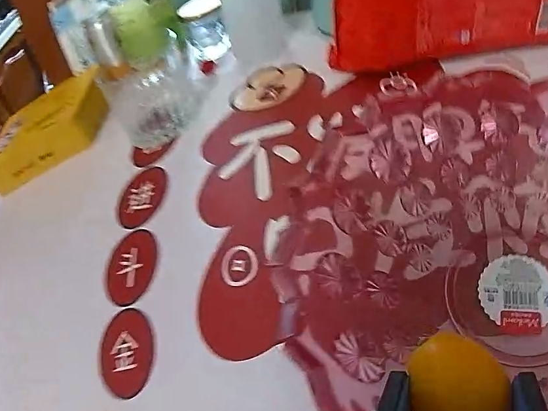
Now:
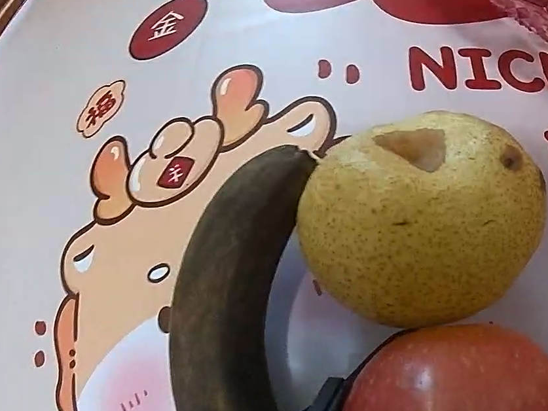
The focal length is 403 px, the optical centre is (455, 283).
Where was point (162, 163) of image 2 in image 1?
out of view
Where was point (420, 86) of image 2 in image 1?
out of view
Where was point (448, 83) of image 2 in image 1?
out of view
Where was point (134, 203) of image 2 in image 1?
out of view
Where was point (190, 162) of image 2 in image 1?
out of view
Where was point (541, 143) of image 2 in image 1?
out of view
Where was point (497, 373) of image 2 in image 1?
out of view
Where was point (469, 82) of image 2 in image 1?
out of view
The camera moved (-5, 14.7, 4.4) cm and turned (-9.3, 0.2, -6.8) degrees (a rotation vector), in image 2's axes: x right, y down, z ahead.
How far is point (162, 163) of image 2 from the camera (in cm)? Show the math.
Match in image 1: out of view, so can't triangulate
Depth by eye: about 14.0 cm
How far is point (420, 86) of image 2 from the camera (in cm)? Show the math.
Match in image 1: out of view, so can't triangulate
Depth by eye: about 17.2 cm
